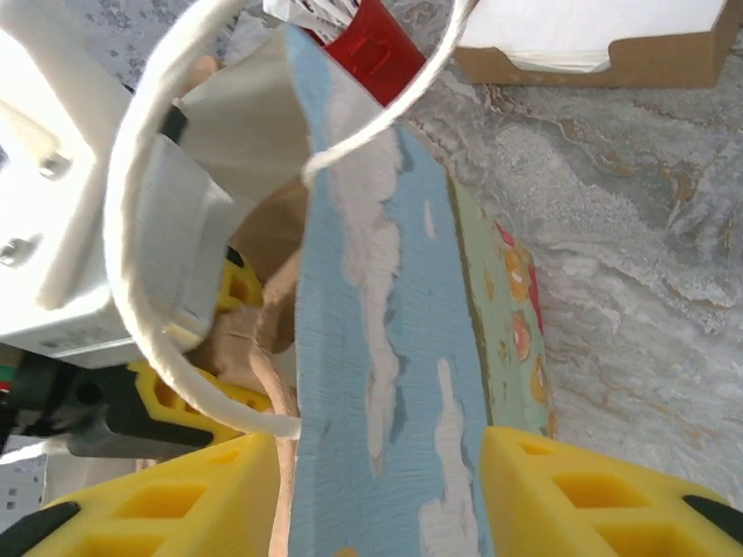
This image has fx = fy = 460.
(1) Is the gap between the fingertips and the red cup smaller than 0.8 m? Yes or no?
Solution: yes
